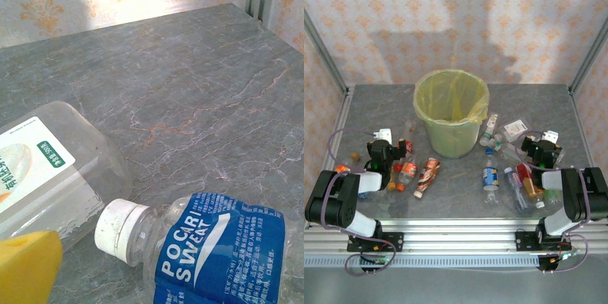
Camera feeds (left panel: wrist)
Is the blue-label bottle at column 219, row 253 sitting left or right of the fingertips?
right
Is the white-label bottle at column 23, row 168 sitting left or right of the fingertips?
left
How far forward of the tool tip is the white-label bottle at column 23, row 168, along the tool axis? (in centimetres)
5.7
